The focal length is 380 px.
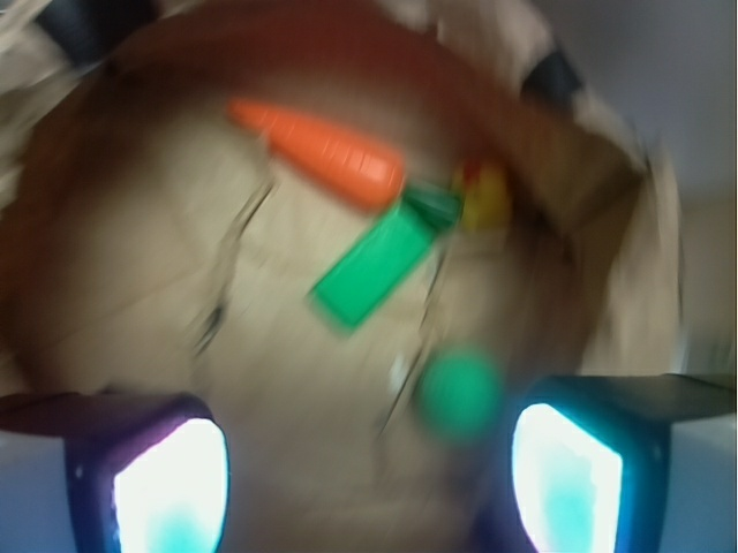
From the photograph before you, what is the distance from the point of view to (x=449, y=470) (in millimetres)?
197

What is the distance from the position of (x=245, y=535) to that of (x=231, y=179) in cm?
18.1

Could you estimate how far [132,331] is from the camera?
184 mm

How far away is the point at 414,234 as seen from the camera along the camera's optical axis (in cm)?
18.9

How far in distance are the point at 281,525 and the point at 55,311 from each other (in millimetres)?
156

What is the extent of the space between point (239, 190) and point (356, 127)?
0.07 m

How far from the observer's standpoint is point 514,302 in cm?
20.2

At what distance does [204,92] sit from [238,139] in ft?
0.10

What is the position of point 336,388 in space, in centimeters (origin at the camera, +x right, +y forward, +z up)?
(-0.7, 19.6, -5.5)

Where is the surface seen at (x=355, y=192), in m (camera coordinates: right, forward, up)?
(0.003, 0.187, 0.044)

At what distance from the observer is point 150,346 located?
18.4 cm

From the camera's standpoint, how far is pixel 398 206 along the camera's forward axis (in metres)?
0.19

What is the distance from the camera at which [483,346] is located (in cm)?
20.1

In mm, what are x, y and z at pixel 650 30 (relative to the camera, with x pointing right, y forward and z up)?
(206, 231, 173)

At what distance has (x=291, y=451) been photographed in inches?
7.53

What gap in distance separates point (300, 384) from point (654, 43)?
1.048ft

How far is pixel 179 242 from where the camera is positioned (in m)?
0.19

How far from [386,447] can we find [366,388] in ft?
0.11
